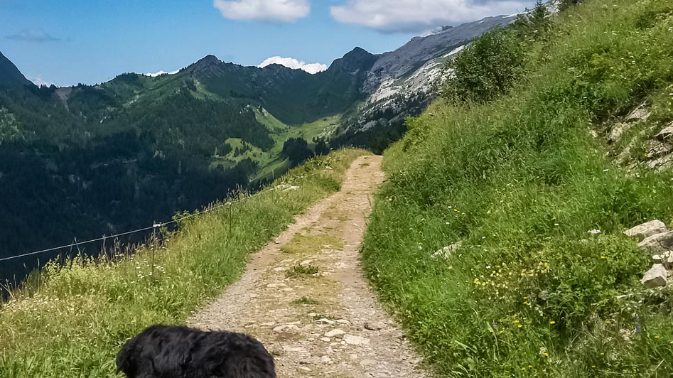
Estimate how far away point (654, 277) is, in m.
5.50
